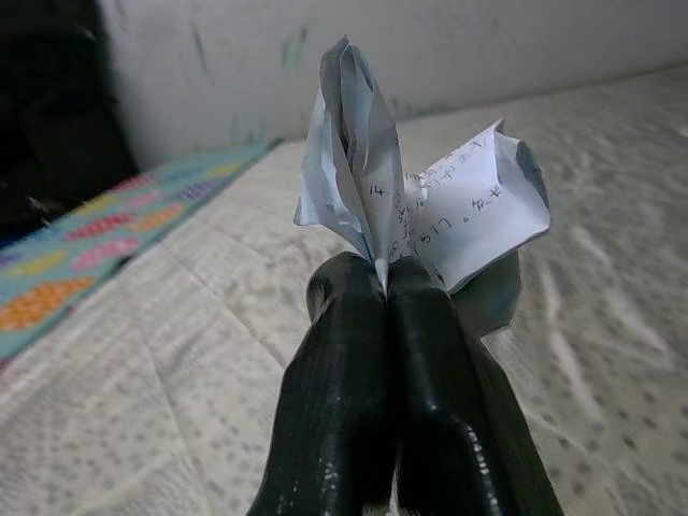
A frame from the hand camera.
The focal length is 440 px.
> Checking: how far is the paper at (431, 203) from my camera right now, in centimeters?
It's roughly 13 centimeters from the lens.
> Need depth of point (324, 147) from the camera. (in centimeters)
I'd say 10 centimeters.
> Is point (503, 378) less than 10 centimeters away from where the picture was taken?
yes
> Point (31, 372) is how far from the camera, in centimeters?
I'd say 49 centimeters.
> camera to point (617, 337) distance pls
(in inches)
13 inches.
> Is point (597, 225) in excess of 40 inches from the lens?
no
